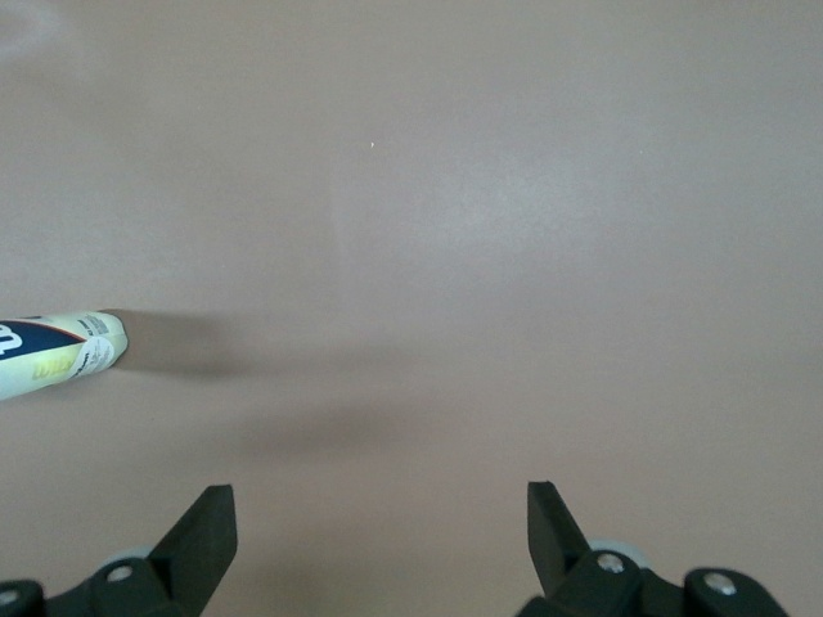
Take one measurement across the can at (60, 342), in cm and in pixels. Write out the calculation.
Physical size: about 6.9 cm
Endpoints: (58, 315), (65, 380)
Size in the image = sqrt((65 - 58)^2 + (380 - 315)^2) = 65 px
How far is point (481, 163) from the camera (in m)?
0.585
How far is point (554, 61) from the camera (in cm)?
57.3
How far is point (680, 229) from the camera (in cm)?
58.8
